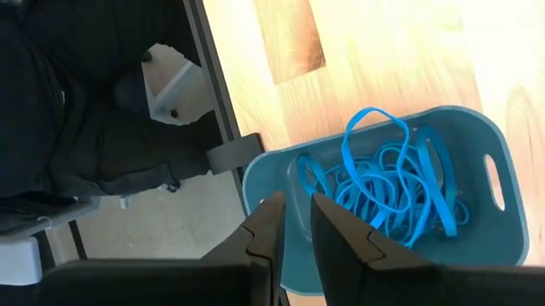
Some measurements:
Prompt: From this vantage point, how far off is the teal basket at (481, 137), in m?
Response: 0.151 m

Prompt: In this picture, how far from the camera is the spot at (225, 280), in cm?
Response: 3.5 cm

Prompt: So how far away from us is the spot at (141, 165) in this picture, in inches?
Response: 24.9 in

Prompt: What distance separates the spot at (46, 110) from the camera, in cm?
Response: 55.4 cm

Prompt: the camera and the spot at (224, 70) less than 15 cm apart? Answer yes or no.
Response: no

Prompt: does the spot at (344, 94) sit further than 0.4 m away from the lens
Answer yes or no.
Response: no

